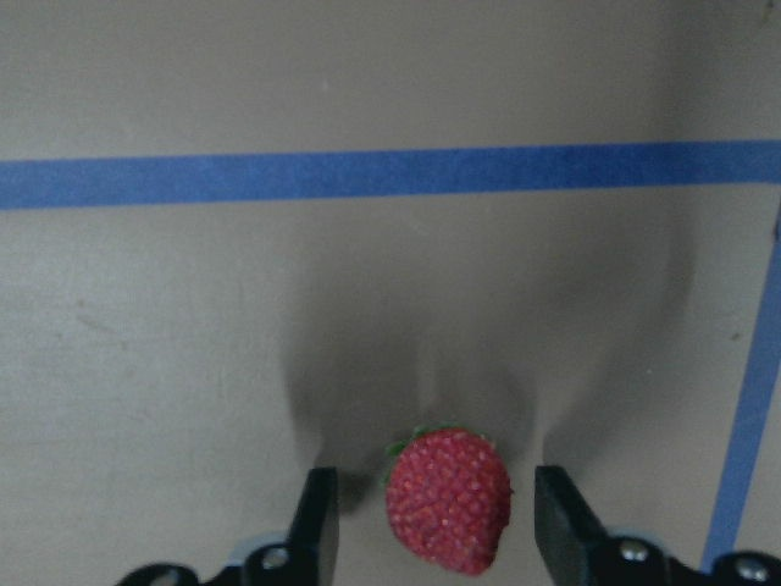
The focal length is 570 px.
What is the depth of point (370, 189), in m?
0.130
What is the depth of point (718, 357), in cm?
15.5
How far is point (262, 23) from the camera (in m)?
0.116
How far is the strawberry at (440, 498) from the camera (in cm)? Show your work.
Actual size ≈ 3.1 cm
Endpoints: (385, 493), (509, 505)
Size in pixels = √((509 − 385)² + (505 − 493)²) = 125 px
Distance from the camera = focal length × actual size / size in pixels = 570 × 3.1 / 125 = 14.1 cm
